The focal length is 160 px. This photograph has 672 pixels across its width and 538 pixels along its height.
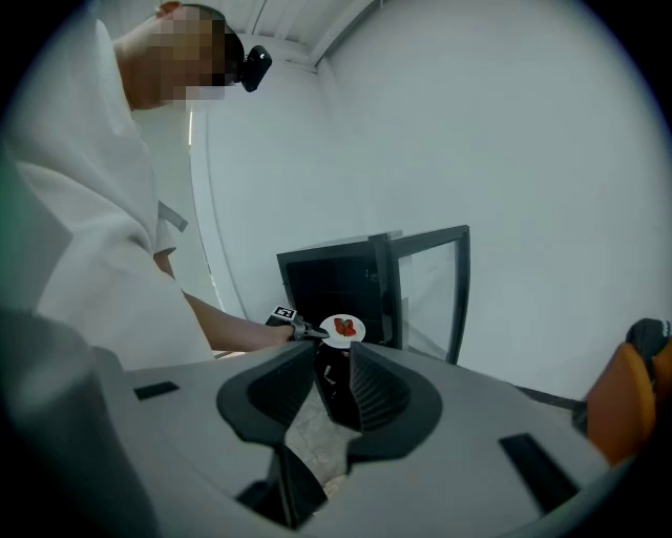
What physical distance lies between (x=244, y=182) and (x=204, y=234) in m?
0.389

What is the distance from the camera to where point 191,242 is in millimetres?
748

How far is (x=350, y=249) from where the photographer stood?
1.310ft

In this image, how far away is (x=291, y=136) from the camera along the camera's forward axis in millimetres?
882

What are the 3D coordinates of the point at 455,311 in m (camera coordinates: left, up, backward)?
(-0.457, -0.167, -0.511)

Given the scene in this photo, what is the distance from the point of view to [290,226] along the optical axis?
967 millimetres

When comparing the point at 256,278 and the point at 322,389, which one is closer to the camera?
the point at 322,389

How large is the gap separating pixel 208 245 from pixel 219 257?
0.329ft

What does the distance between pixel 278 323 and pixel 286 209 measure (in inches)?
29.74

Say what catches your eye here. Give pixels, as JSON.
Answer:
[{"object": "plate", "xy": [341, 329]}]

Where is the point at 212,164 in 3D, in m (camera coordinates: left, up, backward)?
(0.733, 0.618, -0.705)

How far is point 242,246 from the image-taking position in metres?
0.856

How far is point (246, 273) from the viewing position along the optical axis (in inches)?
34.69

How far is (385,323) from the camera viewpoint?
353mm

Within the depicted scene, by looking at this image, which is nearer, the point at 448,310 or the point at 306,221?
the point at 448,310

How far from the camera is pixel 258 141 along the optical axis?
2.644 feet

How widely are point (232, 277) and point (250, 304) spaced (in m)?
0.195

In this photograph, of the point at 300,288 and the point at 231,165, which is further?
the point at 231,165
